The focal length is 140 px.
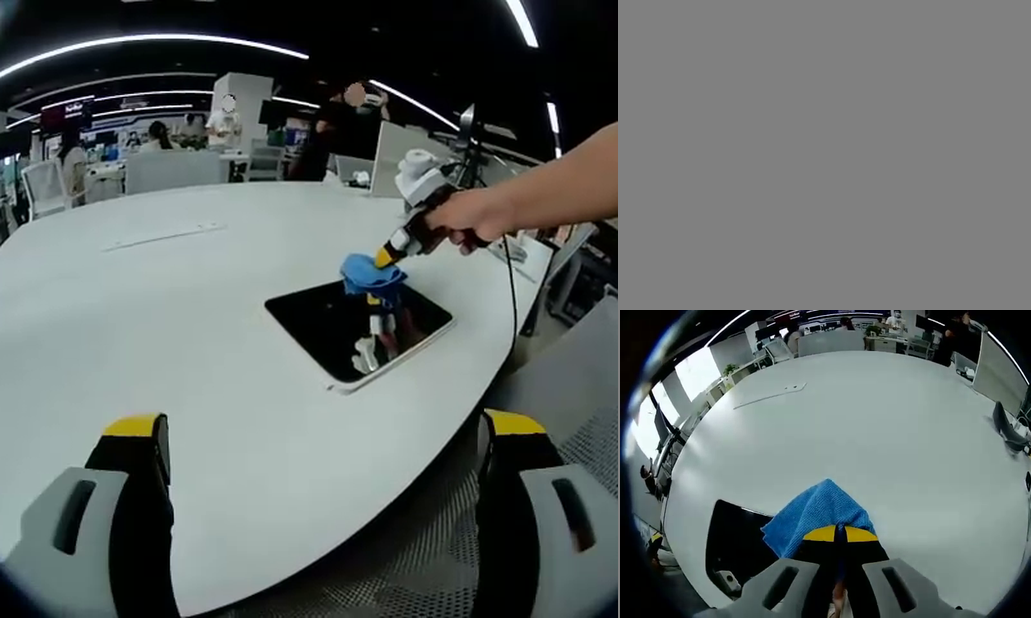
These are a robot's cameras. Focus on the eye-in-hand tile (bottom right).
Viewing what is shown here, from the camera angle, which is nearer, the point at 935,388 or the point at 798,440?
the point at 798,440

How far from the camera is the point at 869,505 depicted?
0.463 feet

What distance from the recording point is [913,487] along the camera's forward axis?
5.63 inches

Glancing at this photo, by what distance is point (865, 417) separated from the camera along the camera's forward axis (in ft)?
0.719

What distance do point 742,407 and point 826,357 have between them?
49.9 cm

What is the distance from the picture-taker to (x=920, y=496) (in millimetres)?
136

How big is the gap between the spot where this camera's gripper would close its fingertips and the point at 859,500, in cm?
3.1

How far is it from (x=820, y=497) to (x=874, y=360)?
0.627m

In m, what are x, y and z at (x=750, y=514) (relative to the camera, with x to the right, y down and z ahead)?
(-0.109, 0.064, 0.146)

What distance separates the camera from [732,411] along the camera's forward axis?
35.2 centimetres

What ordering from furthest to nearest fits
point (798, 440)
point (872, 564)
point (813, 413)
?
point (813, 413) → point (798, 440) → point (872, 564)

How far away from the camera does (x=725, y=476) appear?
194 millimetres

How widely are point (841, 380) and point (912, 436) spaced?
25.3 centimetres

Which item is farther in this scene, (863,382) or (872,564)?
(863,382)

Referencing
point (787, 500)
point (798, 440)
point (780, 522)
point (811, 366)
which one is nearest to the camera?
point (780, 522)

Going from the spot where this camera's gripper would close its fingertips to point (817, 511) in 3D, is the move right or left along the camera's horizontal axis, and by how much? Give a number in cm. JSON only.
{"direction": "left", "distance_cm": 2.5}

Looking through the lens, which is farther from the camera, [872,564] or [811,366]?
[811,366]

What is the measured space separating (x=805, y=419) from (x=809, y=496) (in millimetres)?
168

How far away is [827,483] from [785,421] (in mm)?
183

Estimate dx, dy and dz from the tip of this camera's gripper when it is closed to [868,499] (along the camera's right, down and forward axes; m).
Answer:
(0.028, -0.019, 0.018)

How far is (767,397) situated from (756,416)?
0.106 meters

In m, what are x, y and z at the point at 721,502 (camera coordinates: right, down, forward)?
(-0.185, 0.060, 0.161)

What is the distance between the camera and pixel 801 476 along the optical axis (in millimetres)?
173

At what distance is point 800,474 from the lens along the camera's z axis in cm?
17.4

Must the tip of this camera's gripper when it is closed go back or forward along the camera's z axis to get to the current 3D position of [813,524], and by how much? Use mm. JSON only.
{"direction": "back", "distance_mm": 22}

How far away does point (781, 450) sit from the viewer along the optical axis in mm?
203

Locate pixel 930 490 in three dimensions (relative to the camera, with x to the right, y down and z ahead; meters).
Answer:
(0.121, 0.030, 0.137)
